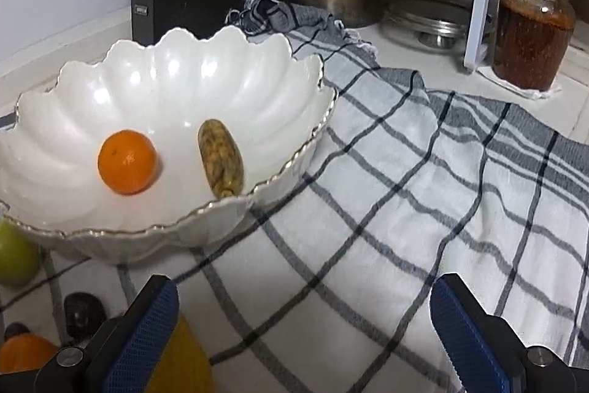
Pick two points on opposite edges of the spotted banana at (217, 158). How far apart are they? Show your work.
True size: about 2.8 cm
Edges: (202, 162), (240, 153)
Apparent size = sqrt((240 - 202)^2 + (162 - 153)^2) = 39 px
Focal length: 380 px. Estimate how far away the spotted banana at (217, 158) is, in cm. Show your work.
Depth = focal length * true size / apparent size = 380 * 2.8 / 39 = 27.3 cm
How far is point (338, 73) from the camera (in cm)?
41.3
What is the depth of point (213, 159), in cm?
25.8
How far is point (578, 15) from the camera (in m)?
0.394
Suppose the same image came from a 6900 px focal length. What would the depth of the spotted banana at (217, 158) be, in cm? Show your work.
Depth = focal length * true size / apparent size = 6900 * 2.8 / 39 = 495.4 cm
